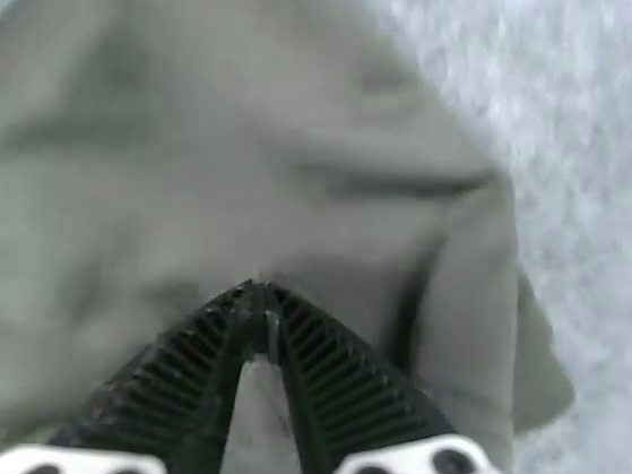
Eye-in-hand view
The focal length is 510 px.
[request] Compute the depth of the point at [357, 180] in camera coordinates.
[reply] 0.135 m
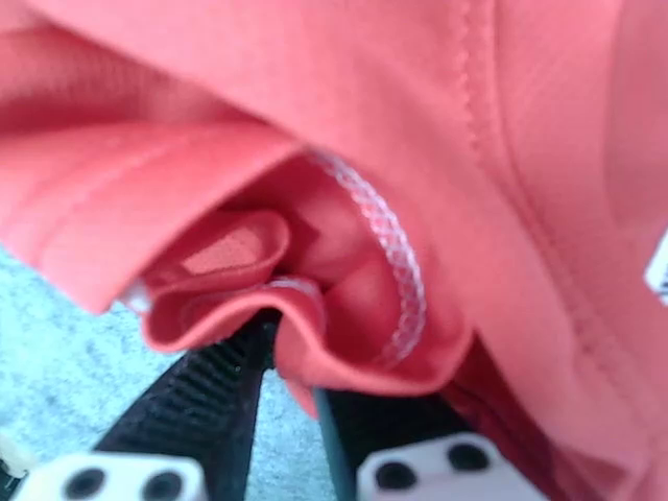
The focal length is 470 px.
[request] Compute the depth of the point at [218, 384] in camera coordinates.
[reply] 0.094 m
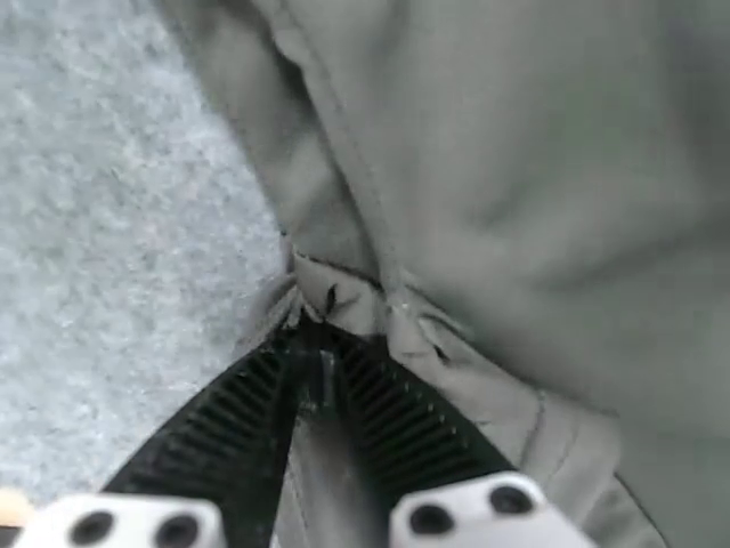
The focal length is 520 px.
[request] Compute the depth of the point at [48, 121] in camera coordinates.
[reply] 0.099 m
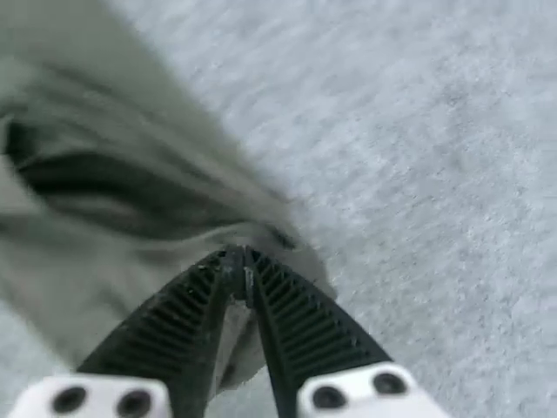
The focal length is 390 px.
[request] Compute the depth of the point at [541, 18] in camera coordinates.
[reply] 0.192 m
